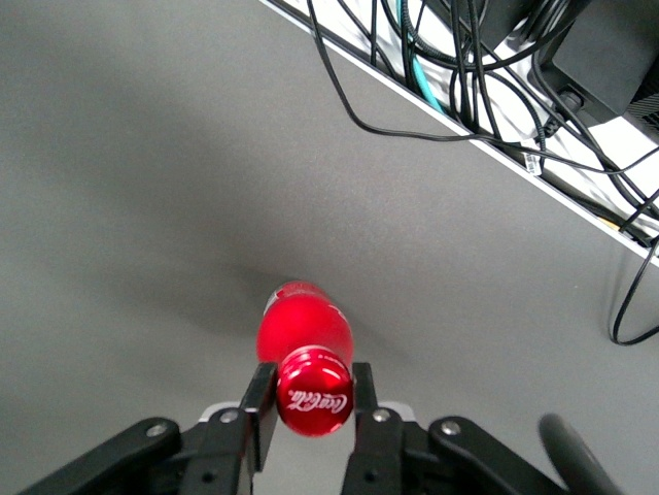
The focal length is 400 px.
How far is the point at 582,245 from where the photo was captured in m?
0.368

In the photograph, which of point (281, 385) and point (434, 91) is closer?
point (281, 385)

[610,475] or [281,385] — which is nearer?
[281,385]

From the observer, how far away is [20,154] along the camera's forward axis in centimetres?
28.4

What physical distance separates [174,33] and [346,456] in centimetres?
36.5

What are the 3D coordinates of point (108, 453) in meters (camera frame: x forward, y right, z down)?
(0.093, -0.054, 0.049)

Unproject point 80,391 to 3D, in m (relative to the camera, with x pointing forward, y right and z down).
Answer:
(0.291, -0.187, 0.106)

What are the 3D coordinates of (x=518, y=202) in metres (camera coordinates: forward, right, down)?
(0.356, 0.166, -0.041)

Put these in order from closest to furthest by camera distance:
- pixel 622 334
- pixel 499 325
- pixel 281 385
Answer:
pixel 281 385, pixel 499 325, pixel 622 334

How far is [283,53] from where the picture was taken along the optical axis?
1.048ft

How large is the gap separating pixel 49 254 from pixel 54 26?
0.550ft

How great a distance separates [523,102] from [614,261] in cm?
17.5

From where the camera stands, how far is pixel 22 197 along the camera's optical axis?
284 millimetres

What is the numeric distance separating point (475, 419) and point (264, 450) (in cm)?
28.0

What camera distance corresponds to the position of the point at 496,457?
0.293 ft

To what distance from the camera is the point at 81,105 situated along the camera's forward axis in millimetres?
292

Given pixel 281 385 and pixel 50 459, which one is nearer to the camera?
pixel 281 385

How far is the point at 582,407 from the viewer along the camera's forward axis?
368 mm

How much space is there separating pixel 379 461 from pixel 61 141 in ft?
1.050

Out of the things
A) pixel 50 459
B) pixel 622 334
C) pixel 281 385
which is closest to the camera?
pixel 281 385

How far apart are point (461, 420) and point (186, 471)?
0.223 ft

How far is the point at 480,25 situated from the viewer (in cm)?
32.8

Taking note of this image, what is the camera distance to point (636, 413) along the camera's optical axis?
379 millimetres
